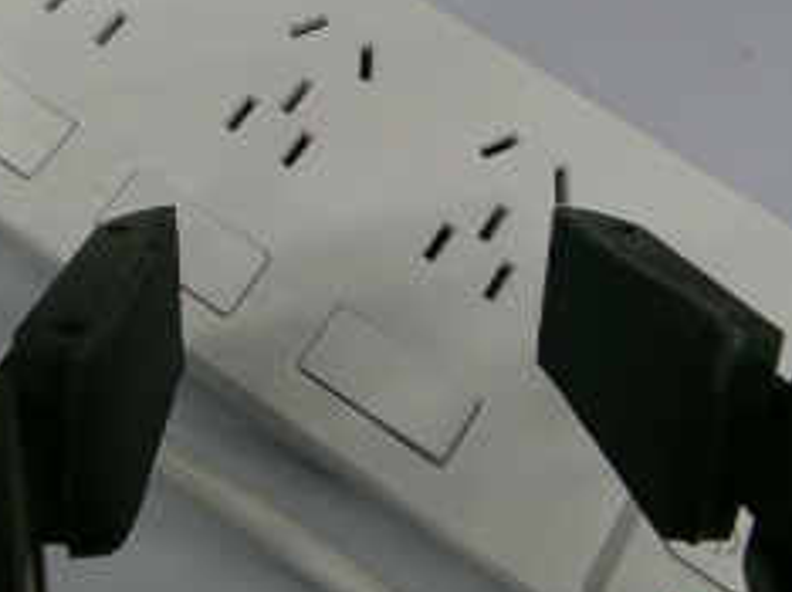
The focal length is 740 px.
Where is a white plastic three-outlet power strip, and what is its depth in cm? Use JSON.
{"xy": [126, 62], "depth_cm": 14.0}
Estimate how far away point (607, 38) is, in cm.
17.7
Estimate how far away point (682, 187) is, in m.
0.14
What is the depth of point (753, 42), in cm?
17.9
